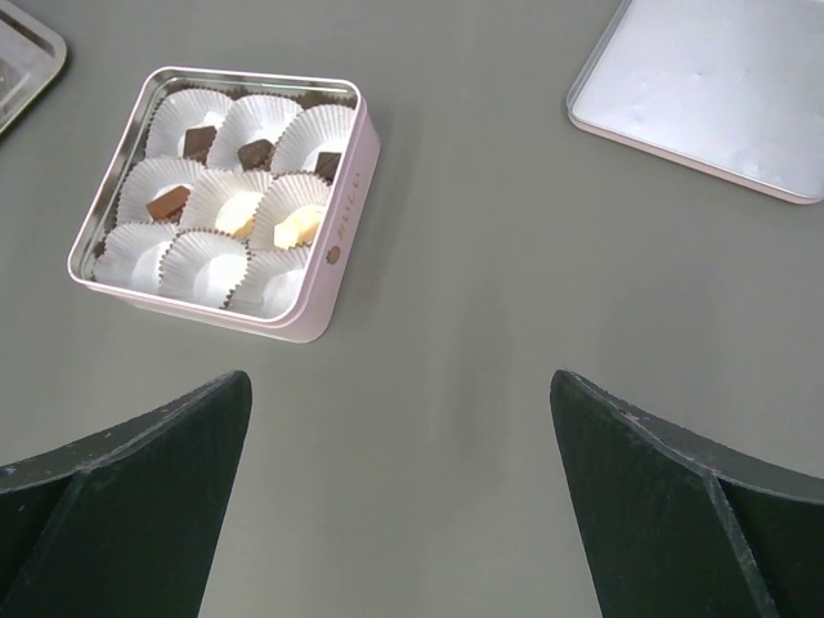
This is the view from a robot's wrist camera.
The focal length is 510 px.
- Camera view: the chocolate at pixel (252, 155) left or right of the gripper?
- left
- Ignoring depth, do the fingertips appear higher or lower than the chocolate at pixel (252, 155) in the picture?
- lower
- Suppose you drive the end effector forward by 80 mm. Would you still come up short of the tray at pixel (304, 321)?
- yes
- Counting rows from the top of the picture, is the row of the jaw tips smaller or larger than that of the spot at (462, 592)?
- smaller
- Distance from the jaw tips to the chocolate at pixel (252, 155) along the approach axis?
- 0.266 m
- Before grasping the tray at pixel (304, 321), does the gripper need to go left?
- yes
